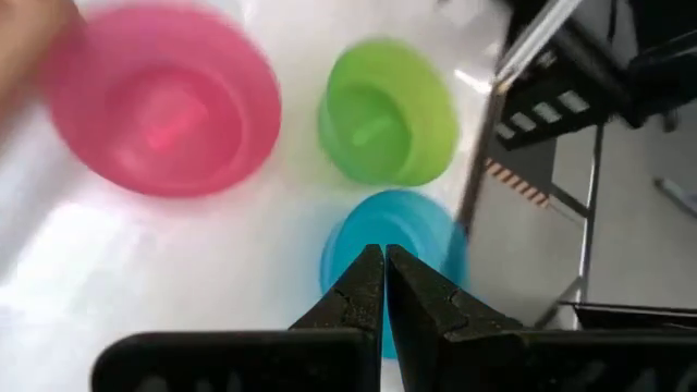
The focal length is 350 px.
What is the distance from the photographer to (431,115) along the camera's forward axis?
1.048ft

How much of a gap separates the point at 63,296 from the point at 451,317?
0.224 m

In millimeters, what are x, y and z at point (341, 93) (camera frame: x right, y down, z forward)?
(-9, -90, 295)

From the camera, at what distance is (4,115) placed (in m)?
0.190

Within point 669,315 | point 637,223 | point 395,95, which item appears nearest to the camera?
point 395,95

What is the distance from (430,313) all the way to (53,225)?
0.225 m

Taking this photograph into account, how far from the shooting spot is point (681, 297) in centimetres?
233.3

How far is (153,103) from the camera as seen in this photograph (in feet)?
0.743

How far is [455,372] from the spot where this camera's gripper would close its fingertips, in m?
0.057

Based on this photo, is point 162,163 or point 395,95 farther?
point 395,95

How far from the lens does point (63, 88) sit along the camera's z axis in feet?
0.676

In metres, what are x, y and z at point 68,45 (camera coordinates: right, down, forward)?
(-0.167, -0.091, 0.205)

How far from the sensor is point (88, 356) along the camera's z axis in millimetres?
195

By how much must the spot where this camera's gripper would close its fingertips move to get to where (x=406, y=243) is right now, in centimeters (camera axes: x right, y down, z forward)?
(3.5, 1.7, 18.2)

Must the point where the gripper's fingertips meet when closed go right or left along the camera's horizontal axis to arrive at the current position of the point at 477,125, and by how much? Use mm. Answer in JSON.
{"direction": "right", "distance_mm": 122}

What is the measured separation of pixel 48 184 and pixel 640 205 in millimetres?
2979

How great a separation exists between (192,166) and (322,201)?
0.097m

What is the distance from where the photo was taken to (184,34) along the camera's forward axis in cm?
24.2

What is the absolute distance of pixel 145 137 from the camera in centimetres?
22.2

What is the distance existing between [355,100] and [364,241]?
12.0 cm

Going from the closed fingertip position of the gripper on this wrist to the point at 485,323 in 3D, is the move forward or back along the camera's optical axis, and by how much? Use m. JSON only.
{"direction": "back", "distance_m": 0.050}

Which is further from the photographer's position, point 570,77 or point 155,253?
point 570,77

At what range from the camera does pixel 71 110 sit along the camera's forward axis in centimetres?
20.6

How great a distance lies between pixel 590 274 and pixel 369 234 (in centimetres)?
217.5

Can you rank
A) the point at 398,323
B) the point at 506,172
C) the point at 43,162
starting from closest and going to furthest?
1. the point at 398,323
2. the point at 43,162
3. the point at 506,172

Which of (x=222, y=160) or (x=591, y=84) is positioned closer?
(x=222, y=160)

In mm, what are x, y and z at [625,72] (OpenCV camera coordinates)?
(388, -181, 494)
